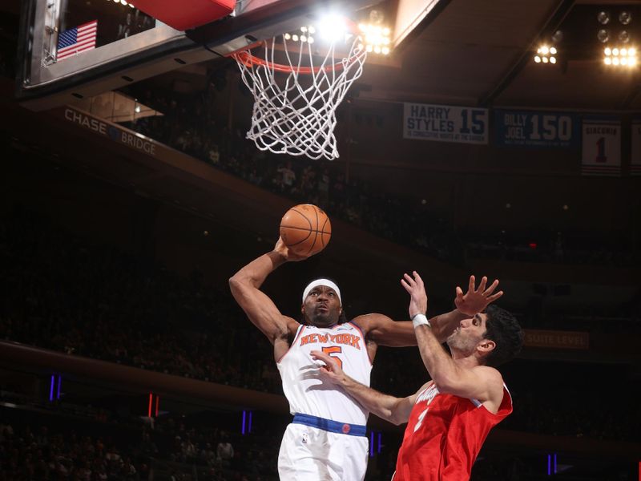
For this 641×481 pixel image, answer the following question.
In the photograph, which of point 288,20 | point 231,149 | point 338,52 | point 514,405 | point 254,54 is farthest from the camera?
point 514,405

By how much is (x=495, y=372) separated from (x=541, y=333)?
2071cm

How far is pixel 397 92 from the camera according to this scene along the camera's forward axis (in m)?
23.2

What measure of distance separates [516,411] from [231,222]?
9.88 meters

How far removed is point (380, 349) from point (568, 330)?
552 cm

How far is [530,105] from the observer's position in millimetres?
23906

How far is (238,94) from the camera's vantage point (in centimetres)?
2336

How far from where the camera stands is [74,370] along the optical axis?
14844 millimetres

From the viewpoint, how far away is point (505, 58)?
807 inches

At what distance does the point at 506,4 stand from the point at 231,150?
695 centimetres

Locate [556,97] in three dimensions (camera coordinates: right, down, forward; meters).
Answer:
(6.55, -3.97, 23.48)

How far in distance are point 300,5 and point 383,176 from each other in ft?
71.3

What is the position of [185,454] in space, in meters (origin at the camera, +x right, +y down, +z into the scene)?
(-2.43, 3.85, 15.26)

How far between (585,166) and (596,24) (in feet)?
16.8

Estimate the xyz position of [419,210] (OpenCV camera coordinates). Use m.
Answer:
(3.09, -0.94, 26.44)

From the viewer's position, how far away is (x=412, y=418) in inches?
184

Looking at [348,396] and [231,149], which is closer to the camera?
[348,396]

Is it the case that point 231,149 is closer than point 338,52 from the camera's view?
No

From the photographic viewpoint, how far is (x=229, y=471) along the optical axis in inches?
598

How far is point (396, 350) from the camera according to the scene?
80.4 ft

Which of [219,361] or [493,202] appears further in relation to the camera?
[493,202]

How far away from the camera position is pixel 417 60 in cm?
2100

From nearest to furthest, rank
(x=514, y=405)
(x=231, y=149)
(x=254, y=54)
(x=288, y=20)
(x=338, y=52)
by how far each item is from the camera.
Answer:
(x=288, y=20) < (x=338, y=52) < (x=254, y=54) < (x=231, y=149) < (x=514, y=405)
